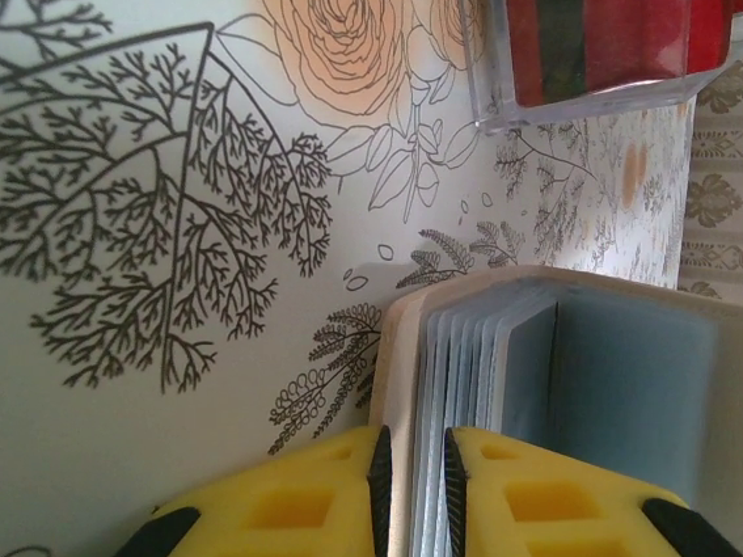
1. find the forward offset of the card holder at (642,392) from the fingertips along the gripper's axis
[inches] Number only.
1.1
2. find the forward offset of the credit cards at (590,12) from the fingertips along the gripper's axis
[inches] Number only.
2.4
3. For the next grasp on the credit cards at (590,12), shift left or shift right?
right
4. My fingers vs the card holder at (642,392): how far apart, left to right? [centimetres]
right by 5.4
